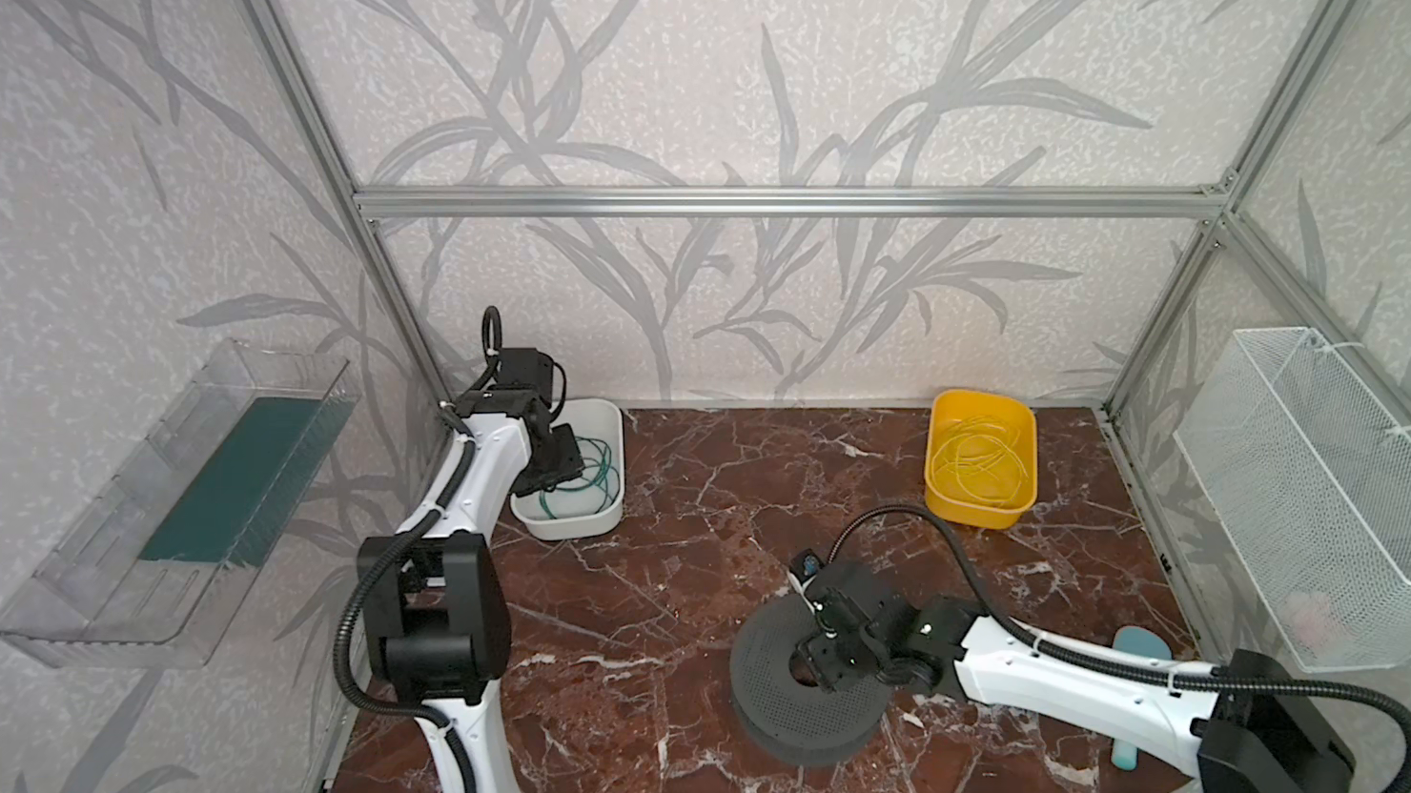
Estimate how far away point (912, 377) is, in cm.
124.9
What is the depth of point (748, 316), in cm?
114.6
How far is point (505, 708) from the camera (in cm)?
89.7
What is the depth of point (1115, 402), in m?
1.255
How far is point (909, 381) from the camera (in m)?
1.260
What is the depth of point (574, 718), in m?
0.891
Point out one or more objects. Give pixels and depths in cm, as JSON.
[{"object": "yellow plastic bin", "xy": [980, 464], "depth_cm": 113.4}, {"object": "yellow cable coil", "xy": [985, 458], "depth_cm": 113.5}]
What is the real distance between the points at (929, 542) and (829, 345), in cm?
37.2
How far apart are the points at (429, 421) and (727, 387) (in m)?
0.528
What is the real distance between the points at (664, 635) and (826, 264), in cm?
59.9
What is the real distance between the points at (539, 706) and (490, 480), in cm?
40.4
